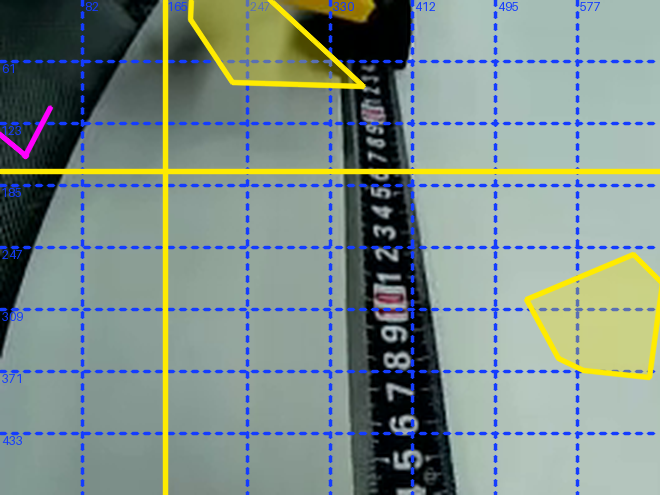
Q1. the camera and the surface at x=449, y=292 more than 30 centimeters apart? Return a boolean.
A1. False

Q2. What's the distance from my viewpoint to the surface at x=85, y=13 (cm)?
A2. About 32.2 centimeters

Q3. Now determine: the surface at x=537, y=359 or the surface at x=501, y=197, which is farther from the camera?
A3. The surface at x=501, y=197

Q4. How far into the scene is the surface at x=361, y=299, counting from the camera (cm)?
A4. About 16.3 centimeters

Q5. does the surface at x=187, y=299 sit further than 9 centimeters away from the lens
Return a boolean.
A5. True

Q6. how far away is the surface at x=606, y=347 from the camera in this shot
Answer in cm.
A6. About 15.1 centimeters

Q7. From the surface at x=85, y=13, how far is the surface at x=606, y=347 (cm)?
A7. About 37.4 centimeters

